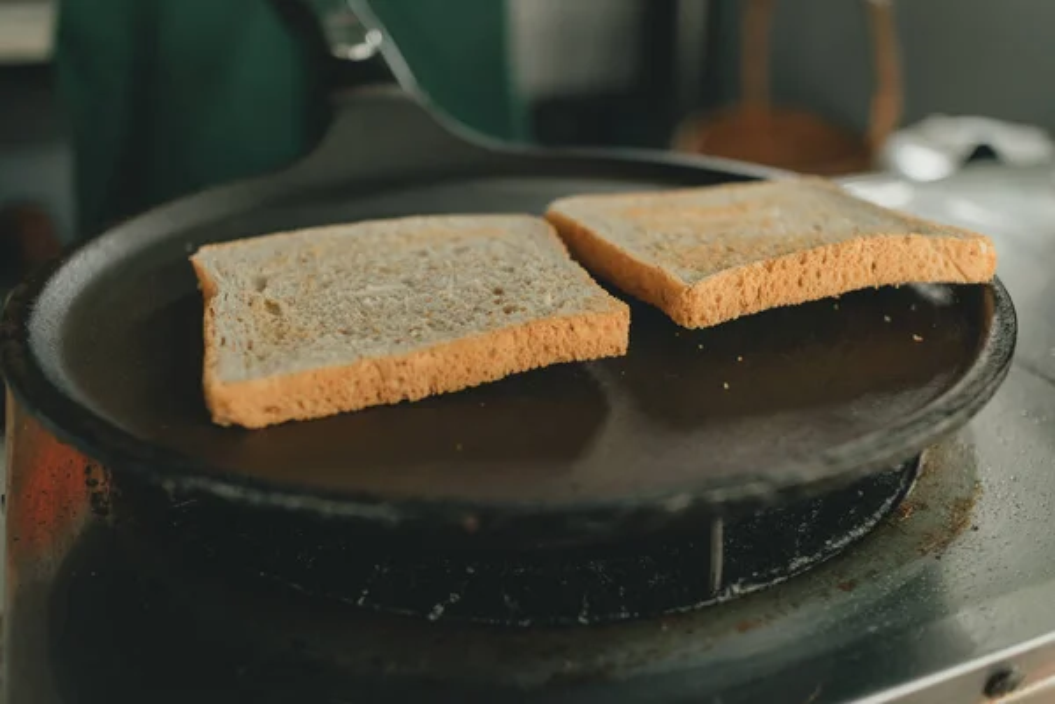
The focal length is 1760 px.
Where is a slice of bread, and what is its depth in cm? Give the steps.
Location: (758, 245)
Edges: (561, 234), (994, 252)
Apparent span = √((994 - 561)² + (252 - 234)²) = 433 px
Real span ≈ 12.5 cm
Distance = focal length · real span / apparent span = 1760 · 12.5 / 433 = 50.8 cm
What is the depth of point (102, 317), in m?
0.505
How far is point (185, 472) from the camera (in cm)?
40.0
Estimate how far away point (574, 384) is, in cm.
46.6
